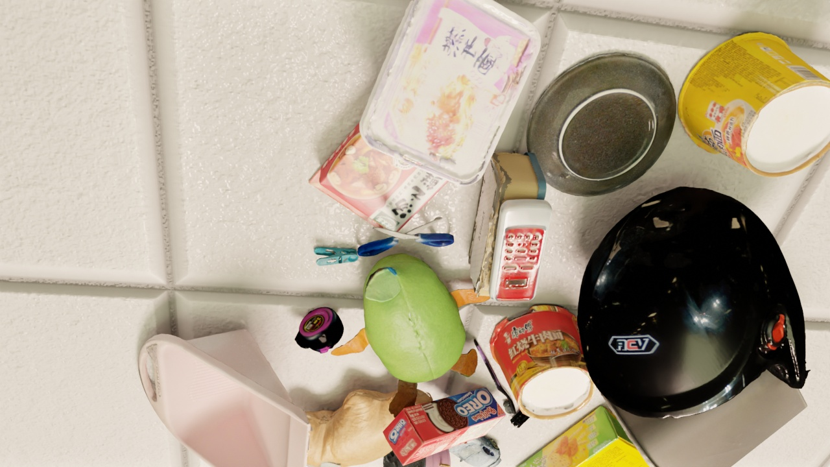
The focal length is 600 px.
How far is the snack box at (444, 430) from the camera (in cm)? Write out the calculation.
Opposite edges: (387, 442), (497, 402)
Real span ≈ 16.9 cm
Apparent span = sqrt((497 - 387)^2 + (442 - 402)^2) = 117 px
Distance from the camera = focal length * real span / apparent span = 600 * 16.9 / 117 = 86.7 cm
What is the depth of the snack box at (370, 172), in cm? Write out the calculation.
Opposite edges: (334, 151), (420, 210)
Real span ≈ 11.9 cm
Apparent span = sqrt((420 - 334)^2 + (210 - 151)^2) = 104 px
Distance from the camera = focal length * real span / apparent span = 600 * 11.9 / 104 = 68.7 cm
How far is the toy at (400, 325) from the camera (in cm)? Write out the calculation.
Opposite edges: (463, 289), (393, 416)
Real span ≈ 19.0 cm
Apparent span = sqrt((463 - 393)^2 + (416 - 289)^2) = 145 px
Distance from the camera = focal length * real span / apparent span = 600 * 19.0 / 145 = 78.6 cm
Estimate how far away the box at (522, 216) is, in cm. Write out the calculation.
Opposite edges: (526, 152), (498, 302)
Real span ≈ 18.0 cm
Apparent span = sqrt((526 - 498)^2 + (302 - 152)^2) = 153 px
Distance from the camera = focal length * real span / apparent span = 600 * 18.0 / 153 = 70.6 cm
